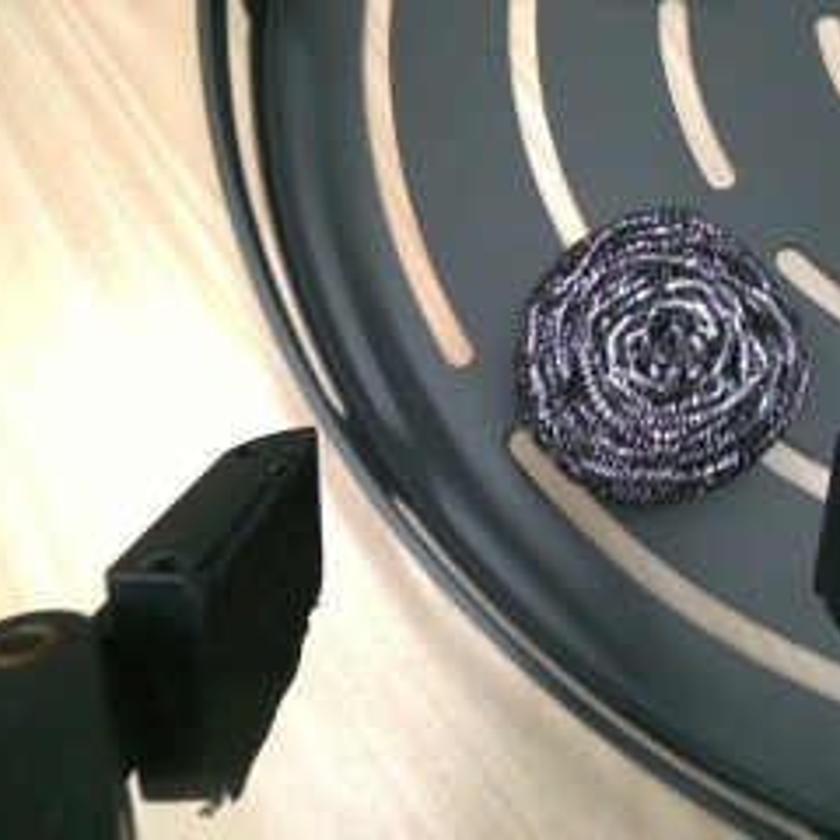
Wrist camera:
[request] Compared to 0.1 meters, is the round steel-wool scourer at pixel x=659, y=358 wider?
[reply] No
